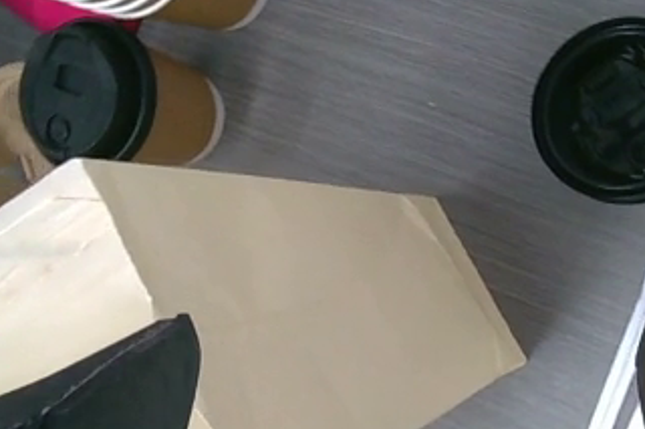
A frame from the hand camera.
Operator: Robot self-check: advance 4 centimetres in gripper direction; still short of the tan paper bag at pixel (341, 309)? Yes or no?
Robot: Yes
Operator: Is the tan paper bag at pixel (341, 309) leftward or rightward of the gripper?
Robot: Left
